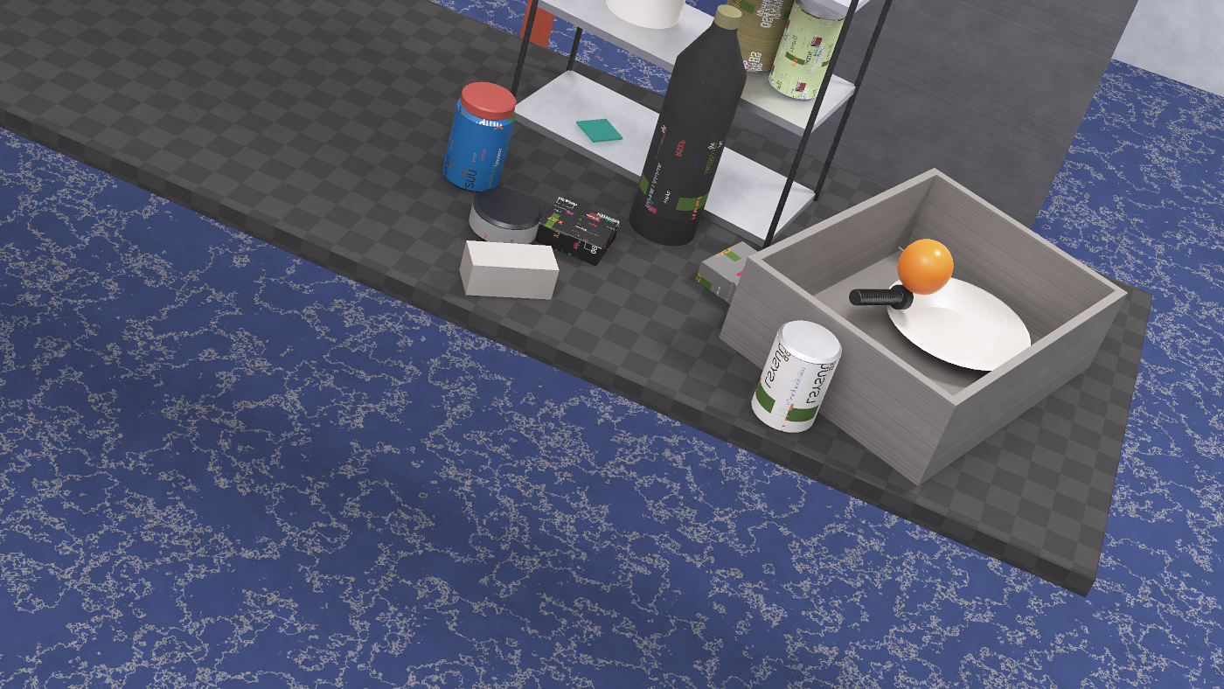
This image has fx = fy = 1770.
For the block @ column 508, row 270 and the tile @ column 599, row 130, which is farther from the camera?
(A) the tile
(B) the block
Answer:
(A)
depth from camera for the box @ column 577, row 231
(A) 3.39 metres
(B) 2.15 metres
Answer:
(B)
what is distance of the point at column 324, row 219 to the camera
(A) 2.10 metres
(B) 1.04 metres
Answer:
(A)
